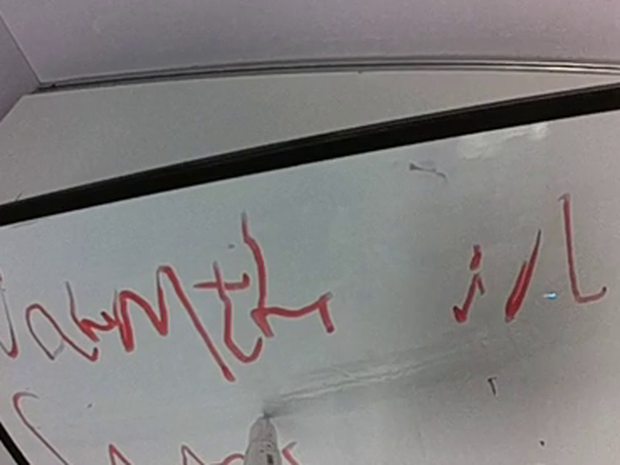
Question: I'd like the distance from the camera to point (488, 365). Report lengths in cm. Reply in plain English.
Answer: Around 16.4 centimetres.

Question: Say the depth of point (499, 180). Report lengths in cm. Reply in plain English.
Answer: 13.7 centimetres or so.

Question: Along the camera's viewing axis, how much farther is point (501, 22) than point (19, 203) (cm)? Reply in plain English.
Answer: It's 34.3 centimetres farther away.

